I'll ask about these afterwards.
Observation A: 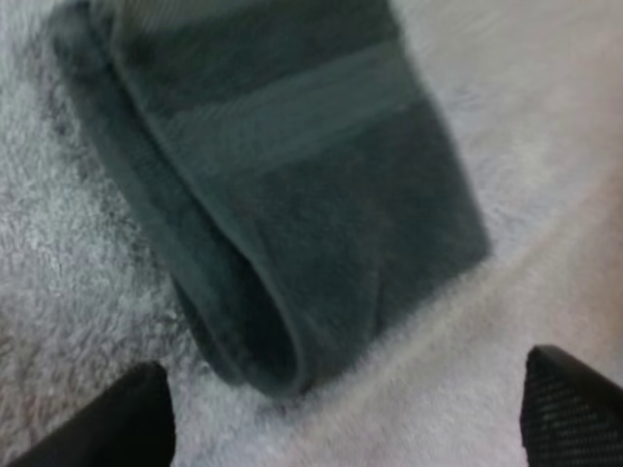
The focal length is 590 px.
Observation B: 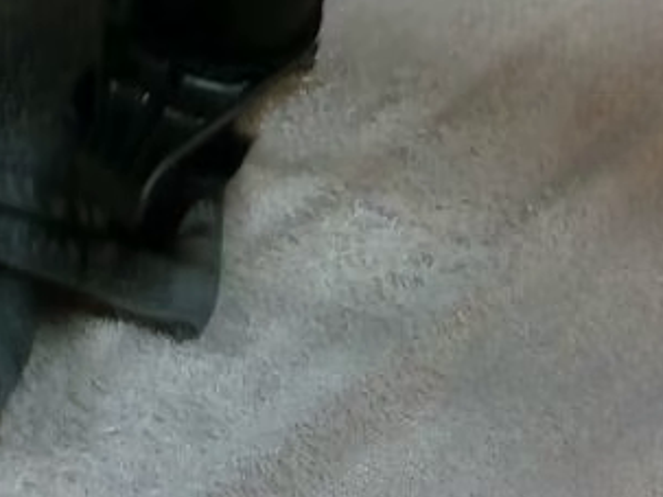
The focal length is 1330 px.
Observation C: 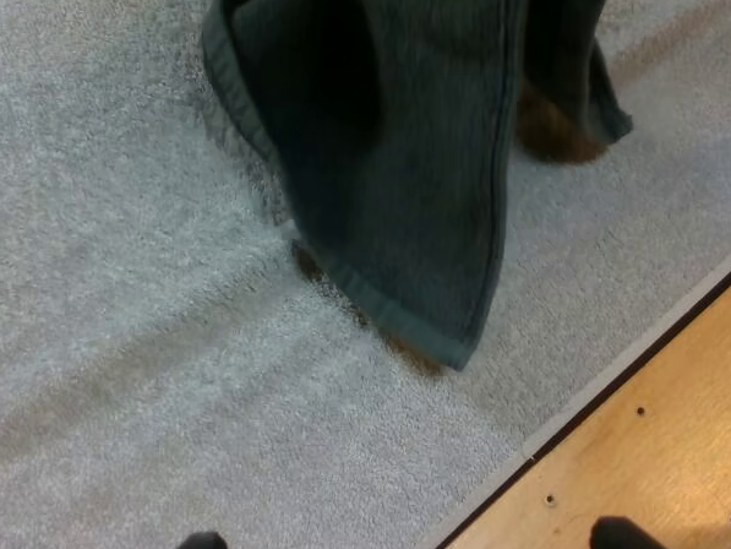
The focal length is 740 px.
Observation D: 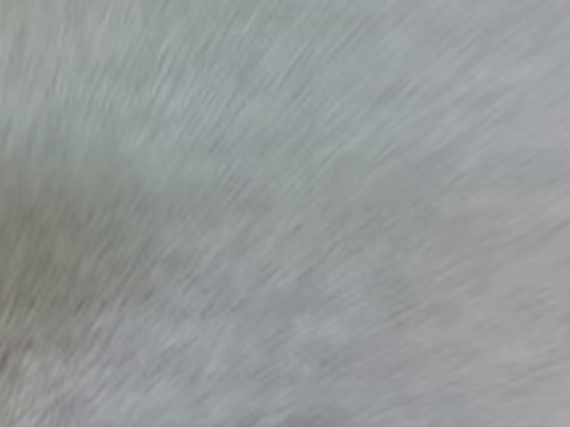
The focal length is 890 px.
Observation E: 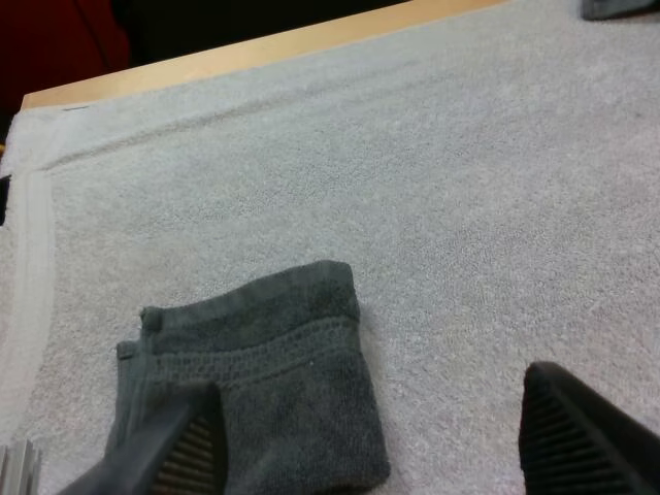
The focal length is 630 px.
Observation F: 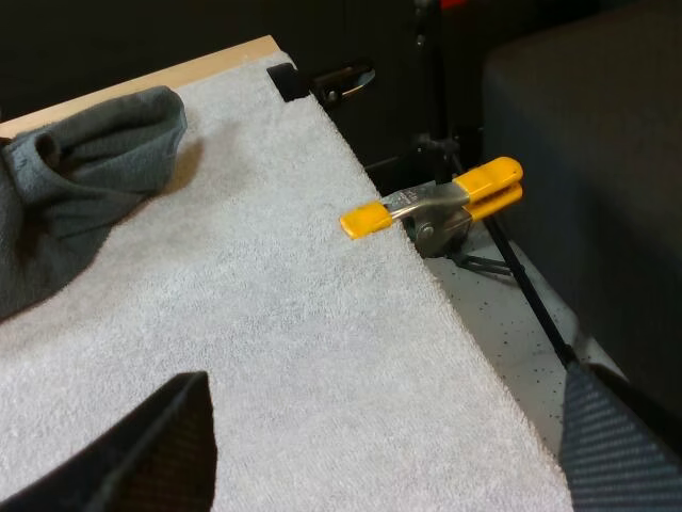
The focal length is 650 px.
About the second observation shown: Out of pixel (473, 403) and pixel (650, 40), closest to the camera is pixel (473, 403).
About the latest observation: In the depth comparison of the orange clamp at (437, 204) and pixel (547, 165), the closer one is the orange clamp at (437, 204).
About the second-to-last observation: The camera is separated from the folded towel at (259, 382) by 27.9 cm.
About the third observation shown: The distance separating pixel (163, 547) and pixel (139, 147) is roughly 17.6 cm.
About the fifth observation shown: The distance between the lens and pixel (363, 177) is 38.8 cm.
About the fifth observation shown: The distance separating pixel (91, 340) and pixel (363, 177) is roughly 18.1 cm.
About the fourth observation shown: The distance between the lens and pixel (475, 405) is 25.6 cm.
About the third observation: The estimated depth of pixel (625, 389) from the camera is 35.7 cm.
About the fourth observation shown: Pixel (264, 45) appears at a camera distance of 25.0 cm.
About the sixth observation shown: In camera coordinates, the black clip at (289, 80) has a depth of 60.0 cm.
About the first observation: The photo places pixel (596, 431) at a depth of 7.6 cm.
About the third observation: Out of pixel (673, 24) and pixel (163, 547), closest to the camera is pixel (163, 547).
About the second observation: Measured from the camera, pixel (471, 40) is 53.0 cm away.
